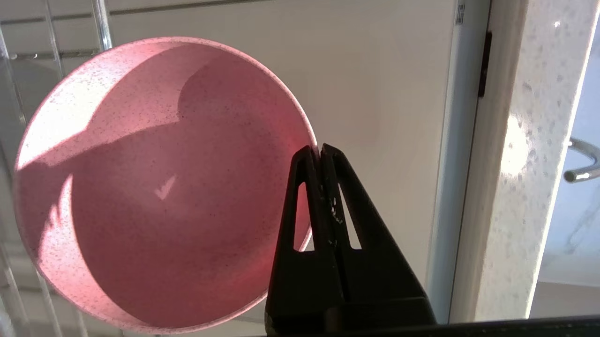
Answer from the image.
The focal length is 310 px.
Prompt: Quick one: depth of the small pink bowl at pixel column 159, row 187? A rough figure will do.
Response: Approx. 7 inches.

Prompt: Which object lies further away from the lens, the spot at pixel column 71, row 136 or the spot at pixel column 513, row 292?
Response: The spot at pixel column 513, row 292.

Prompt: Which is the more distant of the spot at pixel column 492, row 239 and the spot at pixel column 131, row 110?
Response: The spot at pixel column 492, row 239.

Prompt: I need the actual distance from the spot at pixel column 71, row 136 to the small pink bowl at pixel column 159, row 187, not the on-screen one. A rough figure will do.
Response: Approx. 2 inches.

